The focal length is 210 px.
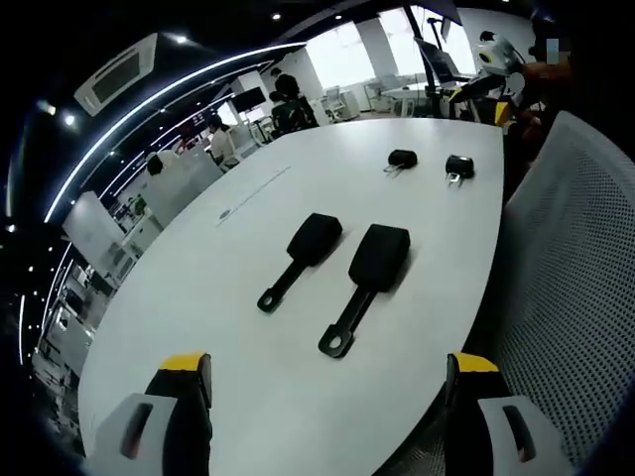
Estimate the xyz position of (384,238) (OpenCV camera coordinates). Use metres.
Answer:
(0.066, -0.015, 0.235)

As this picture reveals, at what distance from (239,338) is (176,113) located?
607.1 cm

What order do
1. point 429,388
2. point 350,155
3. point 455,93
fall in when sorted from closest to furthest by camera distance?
1. point 429,388
2. point 455,93
3. point 350,155

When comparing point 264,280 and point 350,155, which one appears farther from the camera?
point 350,155

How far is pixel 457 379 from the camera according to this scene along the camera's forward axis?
66mm

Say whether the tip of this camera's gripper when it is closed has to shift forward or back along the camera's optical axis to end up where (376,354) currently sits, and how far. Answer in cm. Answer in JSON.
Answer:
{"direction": "forward", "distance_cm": 6.8}

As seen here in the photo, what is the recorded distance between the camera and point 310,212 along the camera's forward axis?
383 mm

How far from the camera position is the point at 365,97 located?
140.02 inches

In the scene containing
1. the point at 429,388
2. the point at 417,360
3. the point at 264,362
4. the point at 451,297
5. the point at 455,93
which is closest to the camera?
the point at 429,388

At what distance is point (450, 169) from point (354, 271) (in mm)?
267

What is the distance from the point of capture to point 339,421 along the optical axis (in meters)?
0.15

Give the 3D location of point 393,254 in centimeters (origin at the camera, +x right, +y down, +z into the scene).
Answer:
(7.2, 0.3, 21.9)

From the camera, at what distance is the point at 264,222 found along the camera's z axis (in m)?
0.42

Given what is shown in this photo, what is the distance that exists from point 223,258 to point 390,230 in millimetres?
322

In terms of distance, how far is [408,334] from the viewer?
7.29 inches

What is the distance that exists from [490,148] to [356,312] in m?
0.50

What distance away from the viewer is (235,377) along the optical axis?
8.21 inches

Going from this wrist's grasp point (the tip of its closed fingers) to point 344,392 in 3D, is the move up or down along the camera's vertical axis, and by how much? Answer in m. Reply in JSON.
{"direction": "down", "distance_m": 0.075}

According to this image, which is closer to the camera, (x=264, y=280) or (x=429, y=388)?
(x=429, y=388)

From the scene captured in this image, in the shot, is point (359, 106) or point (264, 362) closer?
point (264, 362)

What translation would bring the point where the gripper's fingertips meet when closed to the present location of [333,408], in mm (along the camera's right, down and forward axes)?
(3, 89, 43)

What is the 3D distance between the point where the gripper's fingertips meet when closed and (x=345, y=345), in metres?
0.09

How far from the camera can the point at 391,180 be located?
36.8cm

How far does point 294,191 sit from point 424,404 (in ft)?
1.50

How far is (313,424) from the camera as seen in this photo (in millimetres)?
151

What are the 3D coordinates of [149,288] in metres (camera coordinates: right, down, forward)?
(-0.529, 0.109, 0.454)

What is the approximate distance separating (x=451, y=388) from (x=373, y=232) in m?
0.20
